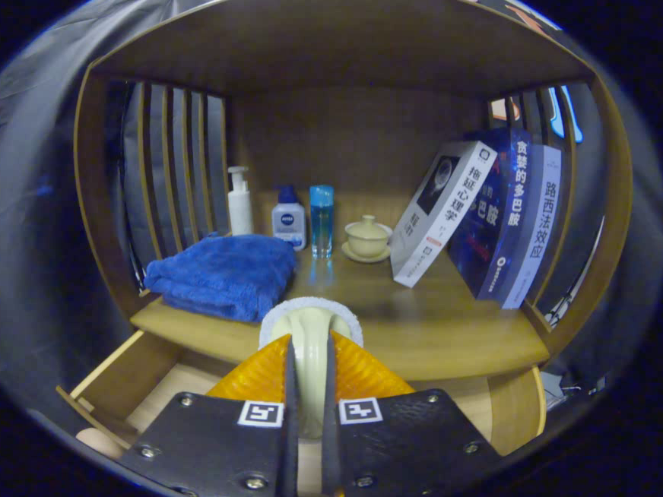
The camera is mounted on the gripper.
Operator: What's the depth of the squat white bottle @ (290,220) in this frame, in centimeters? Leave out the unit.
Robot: 43.5
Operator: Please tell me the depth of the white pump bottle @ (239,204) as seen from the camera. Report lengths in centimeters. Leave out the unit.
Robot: 43.2
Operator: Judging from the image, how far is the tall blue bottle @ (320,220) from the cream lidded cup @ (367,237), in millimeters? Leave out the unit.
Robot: 84
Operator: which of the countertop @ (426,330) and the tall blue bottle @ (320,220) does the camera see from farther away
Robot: tall blue bottle
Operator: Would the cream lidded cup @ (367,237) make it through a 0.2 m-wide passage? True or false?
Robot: true
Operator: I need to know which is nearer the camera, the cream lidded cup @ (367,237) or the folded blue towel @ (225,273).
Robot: folded blue towel
